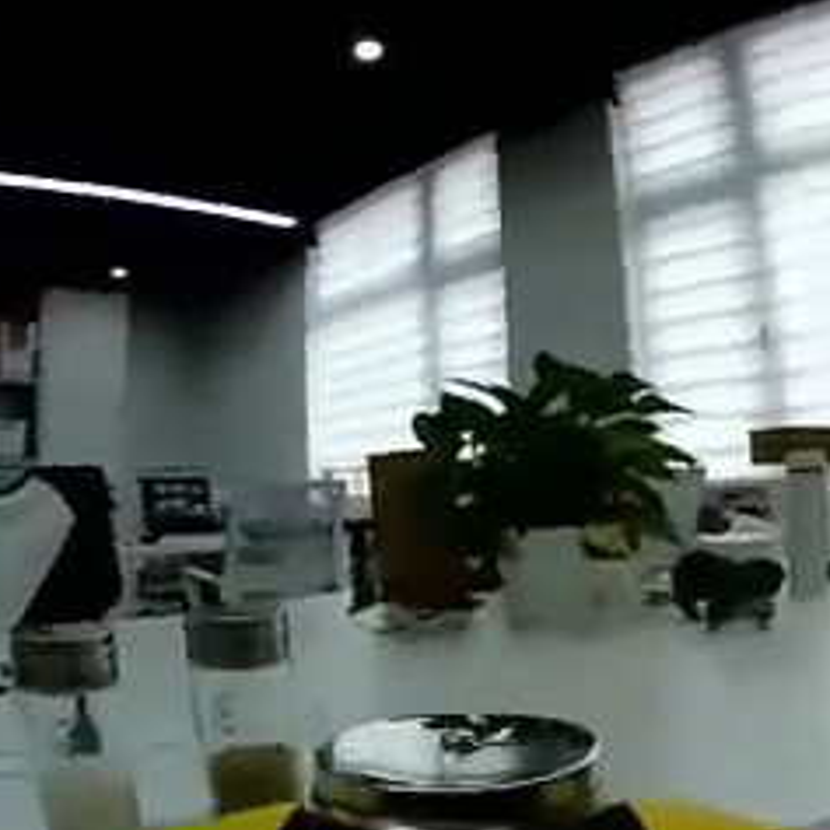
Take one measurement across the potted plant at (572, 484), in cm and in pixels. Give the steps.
Actual size ≈ 32.9 cm
Edges: (449, 525), (682, 448)
Size in the image = √((682 - 449)² + (525 - 448)²) = 245 px
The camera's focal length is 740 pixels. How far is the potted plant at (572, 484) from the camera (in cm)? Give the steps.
Depth = focal length × actual size / size in the image = 740 × 32.9 / 245 = 99.4 cm
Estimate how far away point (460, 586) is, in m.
1.151
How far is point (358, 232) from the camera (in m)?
4.134
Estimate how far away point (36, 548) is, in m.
1.041
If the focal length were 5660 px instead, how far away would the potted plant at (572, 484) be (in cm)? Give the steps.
Depth = focal length × actual size / size in the image = 5660 × 32.9 / 245 = 760.1 cm
